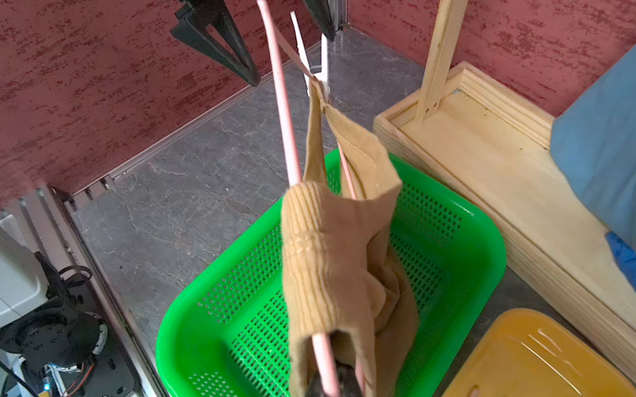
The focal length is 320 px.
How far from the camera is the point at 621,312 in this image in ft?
1.325

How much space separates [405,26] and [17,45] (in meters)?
0.686

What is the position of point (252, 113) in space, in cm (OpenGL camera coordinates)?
(-13.2, 16.1, -66.2)

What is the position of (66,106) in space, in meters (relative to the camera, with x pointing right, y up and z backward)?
(-0.421, 0.144, -0.555)

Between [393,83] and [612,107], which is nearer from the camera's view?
[612,107]

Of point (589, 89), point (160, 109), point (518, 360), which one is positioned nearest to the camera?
point (518, 360)

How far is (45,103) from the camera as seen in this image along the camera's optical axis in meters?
0.532

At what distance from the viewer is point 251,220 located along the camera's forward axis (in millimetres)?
527

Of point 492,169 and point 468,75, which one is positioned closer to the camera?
point 492,169

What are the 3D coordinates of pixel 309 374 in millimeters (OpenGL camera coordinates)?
(-2, -45, -85)

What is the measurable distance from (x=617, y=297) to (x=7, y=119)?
0.926 metres

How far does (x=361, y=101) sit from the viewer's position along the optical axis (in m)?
0.661

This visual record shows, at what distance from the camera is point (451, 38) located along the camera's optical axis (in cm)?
49.2

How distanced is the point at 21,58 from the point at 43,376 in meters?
0.416

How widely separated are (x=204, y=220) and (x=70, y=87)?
11.78 inches

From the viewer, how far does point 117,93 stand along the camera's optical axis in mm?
596

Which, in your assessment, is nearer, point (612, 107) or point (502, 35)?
point (612, 107)

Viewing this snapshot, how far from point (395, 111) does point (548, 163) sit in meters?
0.277

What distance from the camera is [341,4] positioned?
80.8 cm

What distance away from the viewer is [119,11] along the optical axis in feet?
1.733

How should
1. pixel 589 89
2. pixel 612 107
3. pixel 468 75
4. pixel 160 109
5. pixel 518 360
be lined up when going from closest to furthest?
pixel 518 360
pixel 612 107
pixel 589 89
pixel 468 75
pixel 160 109

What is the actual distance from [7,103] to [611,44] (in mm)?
900

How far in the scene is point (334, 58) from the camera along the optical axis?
0.745m
